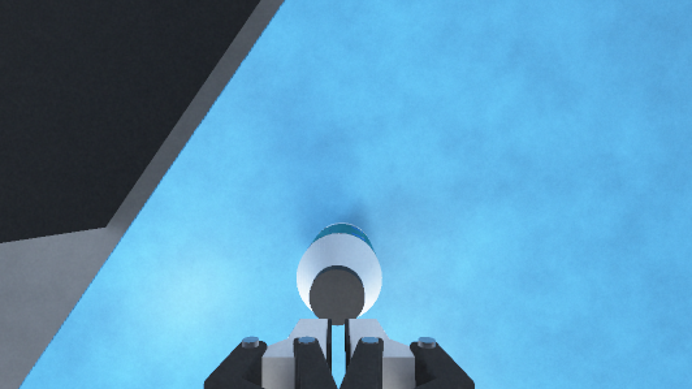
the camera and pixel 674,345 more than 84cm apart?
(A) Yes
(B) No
B
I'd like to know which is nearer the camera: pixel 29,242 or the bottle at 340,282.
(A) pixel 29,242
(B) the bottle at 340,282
B
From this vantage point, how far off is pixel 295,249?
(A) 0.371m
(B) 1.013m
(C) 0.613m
A
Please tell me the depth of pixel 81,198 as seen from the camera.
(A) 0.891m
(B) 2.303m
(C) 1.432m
A
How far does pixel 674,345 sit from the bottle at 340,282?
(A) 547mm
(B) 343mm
B
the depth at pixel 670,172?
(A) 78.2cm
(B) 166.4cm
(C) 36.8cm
C
